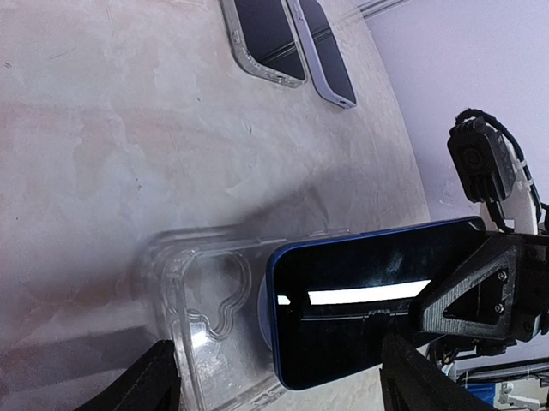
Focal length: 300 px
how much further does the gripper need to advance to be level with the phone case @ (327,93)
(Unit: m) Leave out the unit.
0.209

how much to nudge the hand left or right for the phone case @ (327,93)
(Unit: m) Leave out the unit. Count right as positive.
0.046

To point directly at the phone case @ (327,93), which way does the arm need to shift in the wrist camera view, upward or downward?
up

